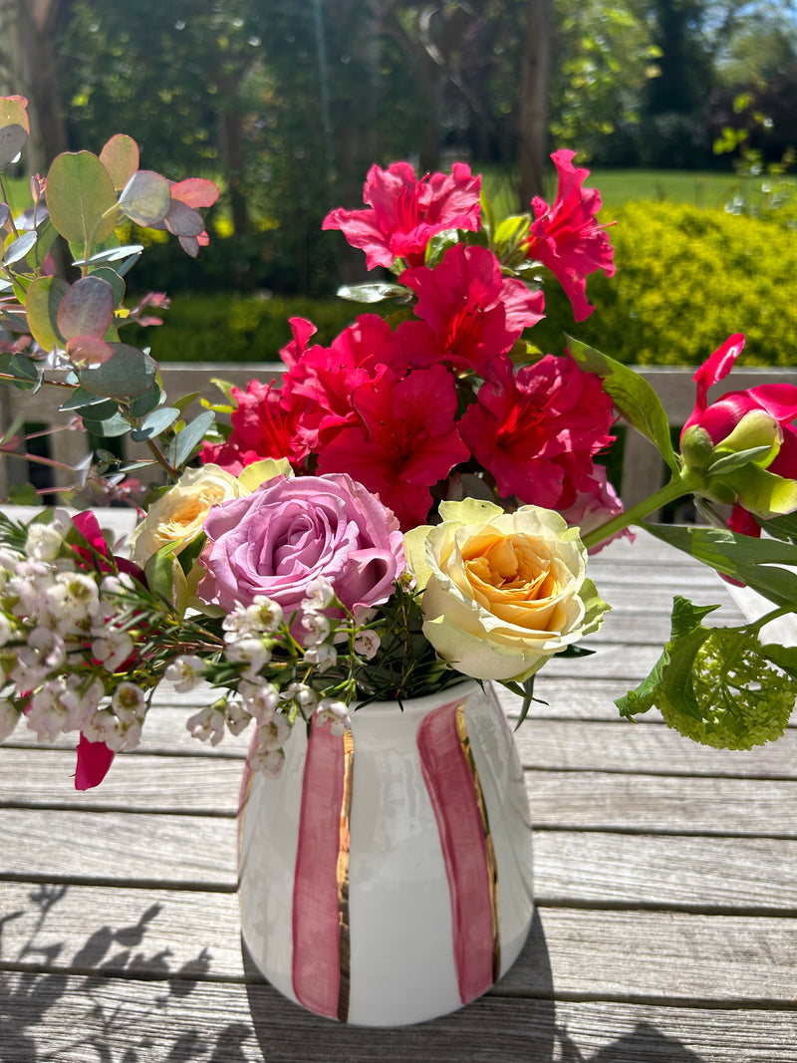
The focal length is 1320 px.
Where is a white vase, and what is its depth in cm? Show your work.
Location: (392, 859)
Opposite edges: (321, 1012), (471, 680)
Size in pixels = sqrt((471 - 321)^2 + (1012 - 680)^2) = 364 px
Physical size: about 16.2 cm
Distance from the camera = focal length * physical size / size in pixels = 1320 * 16.2 / 364 = 58.7 cm
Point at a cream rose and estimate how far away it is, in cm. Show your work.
Location: (502, 588)
Opposite edges: (408, 533), (583, 635)
Size in pixels = sqrt((583 - 408)^2 + (635 - 533)^2) = 203 px
Physical size: about 7.5 cm
Distance from the camera = focal length * physical size / size in pixels = 1320 * 7.5 / 203 = 48.8 cm
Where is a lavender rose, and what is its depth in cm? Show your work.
Location: (302, 543)
Opposite edges: (202, 554), (399, 537)
Size in pixels = sqrt((399 - 202)^2 + (554 - 537)^2) = 198 px
Physical size: about 7.4 cm
Distance from the camera = focal length * physical size / size in pixels = 1320 * 7.4 / 198 = 49.3 cm
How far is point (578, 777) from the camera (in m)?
0.791
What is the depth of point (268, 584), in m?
0.479
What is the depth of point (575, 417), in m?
0.534
